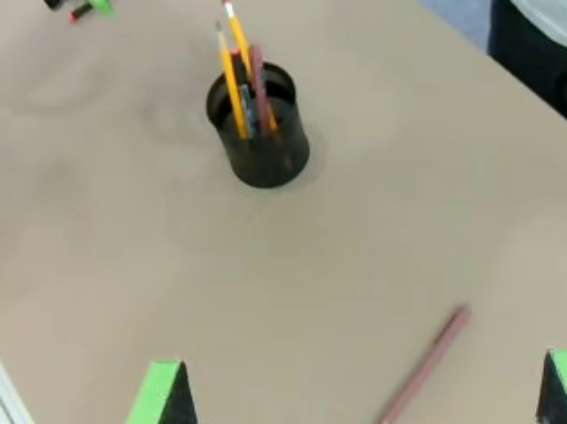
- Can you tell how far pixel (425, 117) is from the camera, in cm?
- 64.9 cm
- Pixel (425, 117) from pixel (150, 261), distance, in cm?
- 31.1 cm
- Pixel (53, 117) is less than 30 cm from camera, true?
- No
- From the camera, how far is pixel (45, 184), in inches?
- 27.1 in
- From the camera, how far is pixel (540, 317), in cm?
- 54.5 cm
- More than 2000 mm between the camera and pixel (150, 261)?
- No
